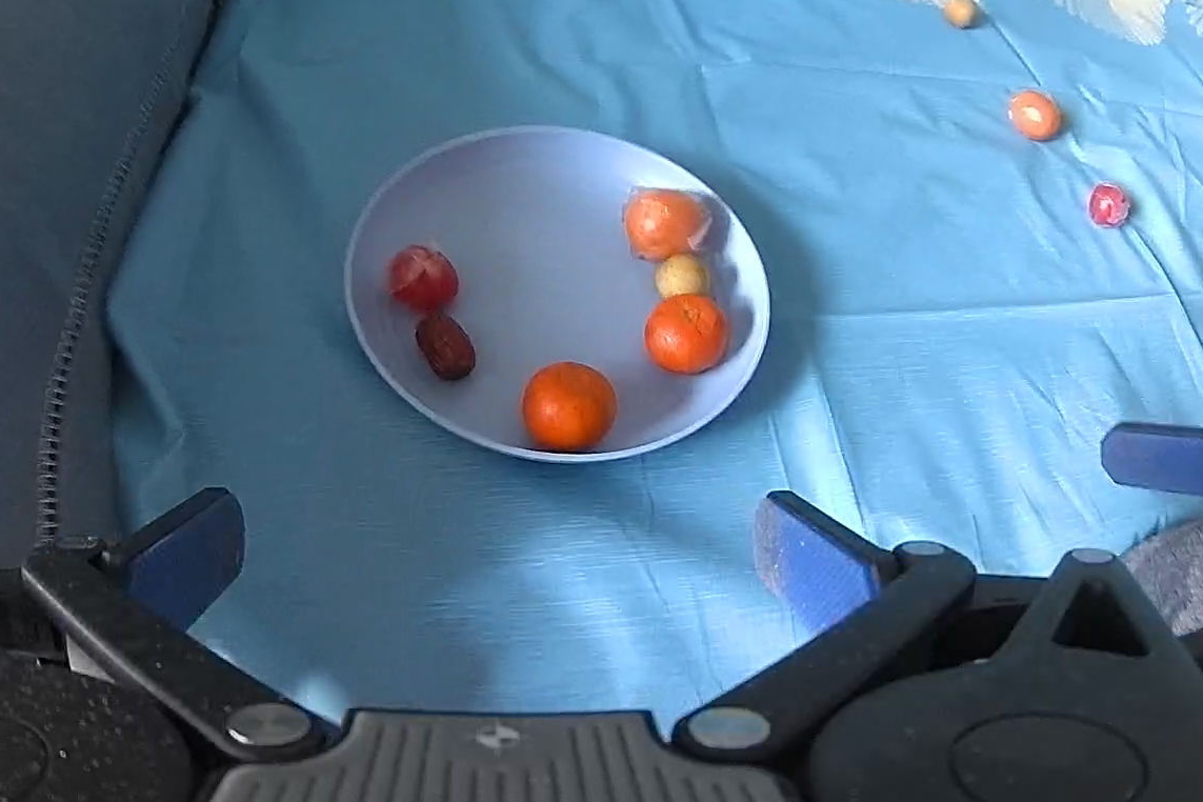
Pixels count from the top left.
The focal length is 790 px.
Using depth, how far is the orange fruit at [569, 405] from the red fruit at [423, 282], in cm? 9.1 centimetres
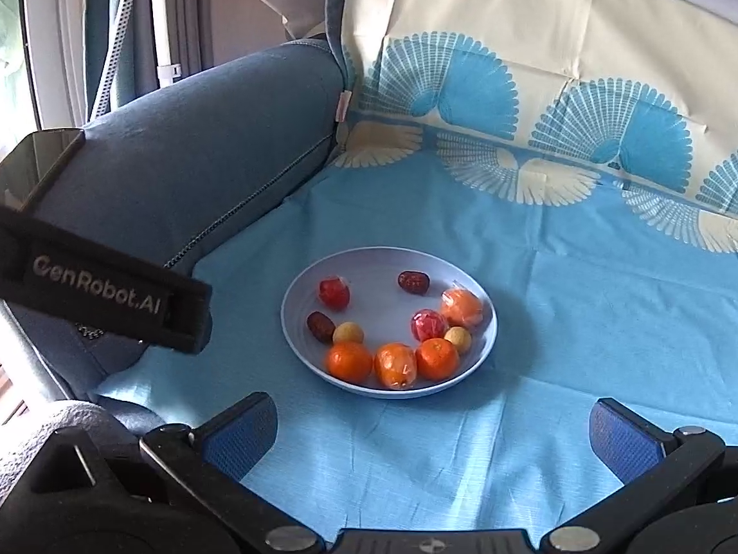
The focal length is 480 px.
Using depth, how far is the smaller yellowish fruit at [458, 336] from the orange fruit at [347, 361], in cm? 10.3 centimetres
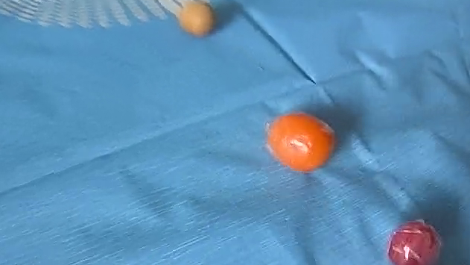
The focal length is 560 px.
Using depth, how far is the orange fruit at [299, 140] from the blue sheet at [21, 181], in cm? 16.6 centimetres
